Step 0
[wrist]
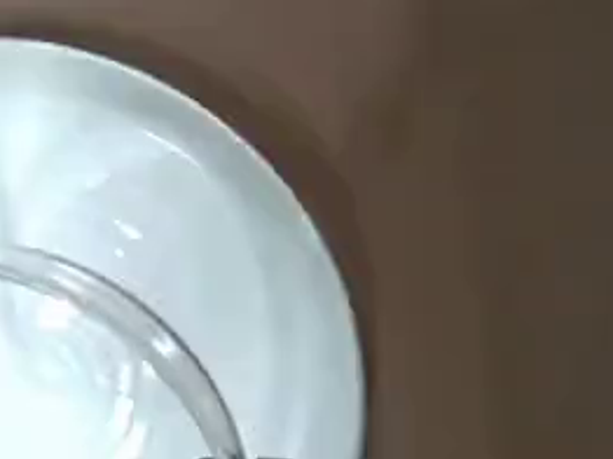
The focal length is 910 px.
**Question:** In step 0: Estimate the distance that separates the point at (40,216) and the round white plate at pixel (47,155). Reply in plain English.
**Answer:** Going straight from the point at (40,216) to the round white plate at pixel (47,155) covers 1.7cm.

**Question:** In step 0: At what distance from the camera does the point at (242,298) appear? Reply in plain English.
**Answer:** The range from the camera to the point at (242,298) is 24.5cm.

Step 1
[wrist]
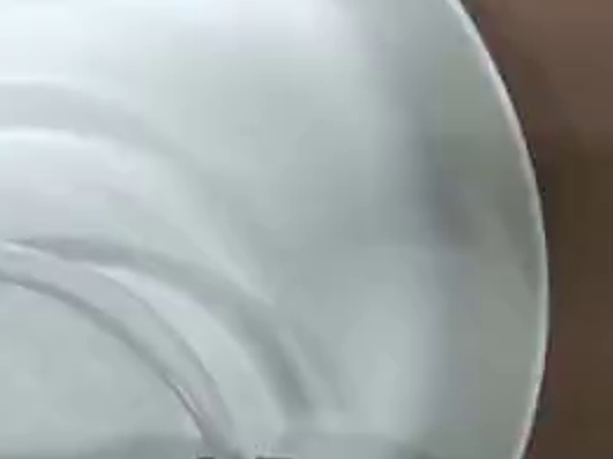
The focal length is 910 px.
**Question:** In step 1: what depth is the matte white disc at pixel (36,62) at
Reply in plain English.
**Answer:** The matte white disc at pixel (36,62) appears at a camera distance of 16.4cm.

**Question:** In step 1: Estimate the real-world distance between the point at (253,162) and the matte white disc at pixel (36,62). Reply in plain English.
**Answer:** The vector from the point at (253,162) to the matte white disc at pixel (36,62) has a length of 4.4cm.

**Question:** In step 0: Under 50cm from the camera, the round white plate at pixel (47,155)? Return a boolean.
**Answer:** true

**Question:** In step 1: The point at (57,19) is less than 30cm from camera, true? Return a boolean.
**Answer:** true

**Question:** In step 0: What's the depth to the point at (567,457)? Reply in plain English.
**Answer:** The estimated depth of the point at (567,457) from the camera is 25.4cm.

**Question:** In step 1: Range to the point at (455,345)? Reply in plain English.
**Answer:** Seen from the camera, the point at (455,345) lies at a depth of 16.5cm.

